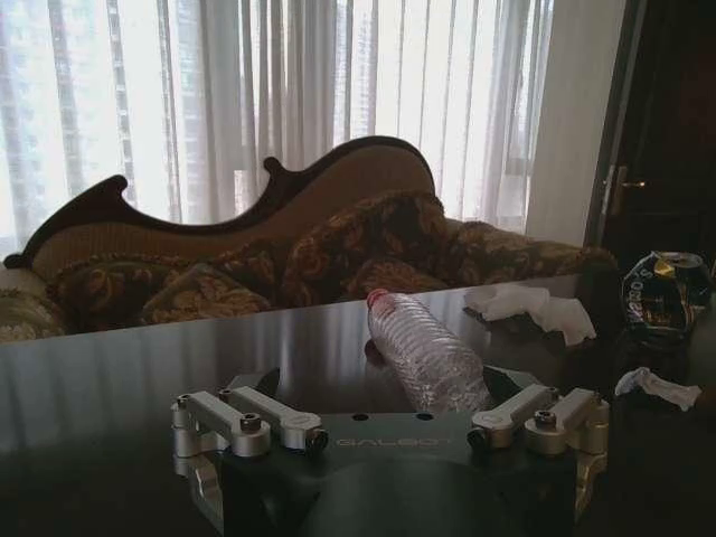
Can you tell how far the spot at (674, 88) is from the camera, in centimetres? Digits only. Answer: 204.7
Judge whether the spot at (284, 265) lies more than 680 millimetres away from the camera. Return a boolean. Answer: true
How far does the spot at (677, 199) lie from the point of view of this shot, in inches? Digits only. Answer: 86.6
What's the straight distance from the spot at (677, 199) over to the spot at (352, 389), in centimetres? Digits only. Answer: 248.5
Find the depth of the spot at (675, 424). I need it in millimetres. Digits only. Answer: 346
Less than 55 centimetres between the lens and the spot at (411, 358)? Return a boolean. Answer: true
